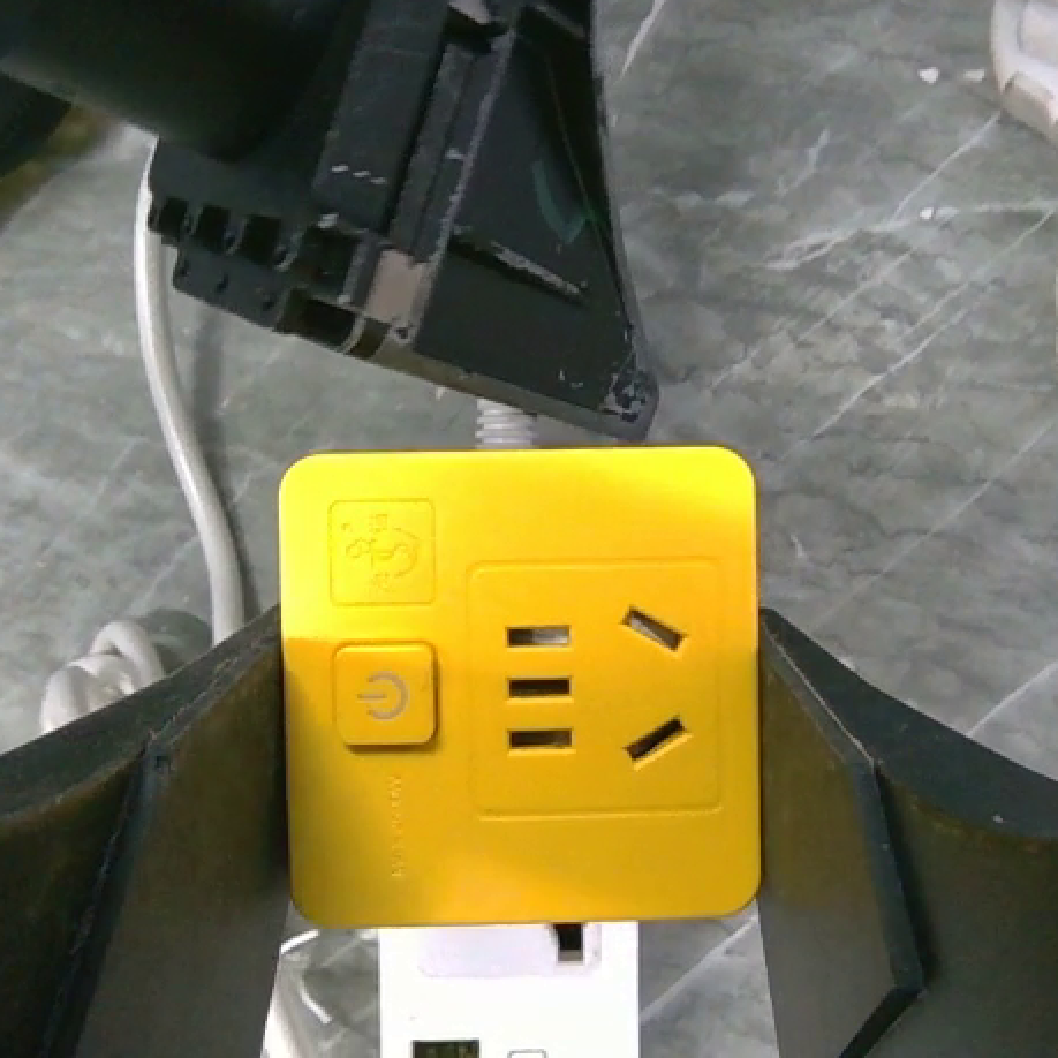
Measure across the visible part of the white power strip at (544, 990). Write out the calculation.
Real span: about 5.4 cm
Endpoints: (381, 990), (637, 990)
Apparent span = 637 - 381 = 256 px
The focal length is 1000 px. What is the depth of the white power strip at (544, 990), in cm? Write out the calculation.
Distance from the camera = focal length * real span / apparent span = 1000 * 5.4 / 256 = 21.1 cm
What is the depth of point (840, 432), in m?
0.23
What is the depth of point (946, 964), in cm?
6.2
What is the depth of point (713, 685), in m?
0.12
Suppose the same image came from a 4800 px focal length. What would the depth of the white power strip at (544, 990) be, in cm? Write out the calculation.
Distance from the camera = focal length * real span / apparent span = 4800 * 5.4 / 256 = 101.2 cm
